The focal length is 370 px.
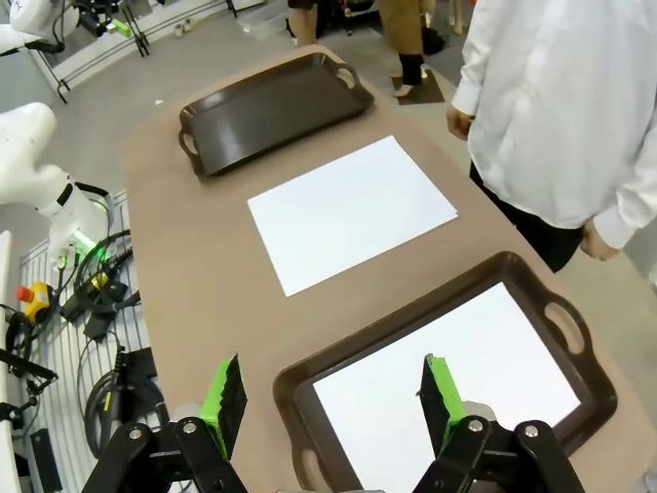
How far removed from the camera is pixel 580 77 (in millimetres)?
418

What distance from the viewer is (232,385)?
5.06 inches

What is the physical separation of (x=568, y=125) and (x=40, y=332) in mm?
1208

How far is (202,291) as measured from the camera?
1.864ft

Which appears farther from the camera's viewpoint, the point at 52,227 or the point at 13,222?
the point at 13,222

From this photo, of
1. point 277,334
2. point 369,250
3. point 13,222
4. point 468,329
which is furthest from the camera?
point 13,222

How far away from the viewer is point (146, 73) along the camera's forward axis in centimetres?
299.6

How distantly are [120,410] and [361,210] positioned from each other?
0.582 metres

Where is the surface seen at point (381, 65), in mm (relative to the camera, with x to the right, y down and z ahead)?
(350, -1344, 2324)

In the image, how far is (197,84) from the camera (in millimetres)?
2645

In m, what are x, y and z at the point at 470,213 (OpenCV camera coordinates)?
(0.224, -0.073, 0.564)

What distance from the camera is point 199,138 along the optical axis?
763 millimetres

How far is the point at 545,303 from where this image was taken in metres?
0.452

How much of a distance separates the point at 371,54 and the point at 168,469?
9.267 ft

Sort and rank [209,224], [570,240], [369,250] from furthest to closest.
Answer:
[570,240], [209,224], [369,250]

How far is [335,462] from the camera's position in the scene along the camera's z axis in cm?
40.8

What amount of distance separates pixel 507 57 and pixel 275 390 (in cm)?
63.8

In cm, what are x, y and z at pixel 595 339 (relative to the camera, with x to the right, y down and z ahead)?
(36.3, 11.1, 40.7)

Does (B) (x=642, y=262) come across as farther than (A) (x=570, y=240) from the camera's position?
Yes

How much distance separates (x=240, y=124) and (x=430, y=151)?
41.0cm

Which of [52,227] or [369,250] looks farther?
[52,227]

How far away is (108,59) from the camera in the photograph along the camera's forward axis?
10.931ft

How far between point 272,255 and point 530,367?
1.360ft
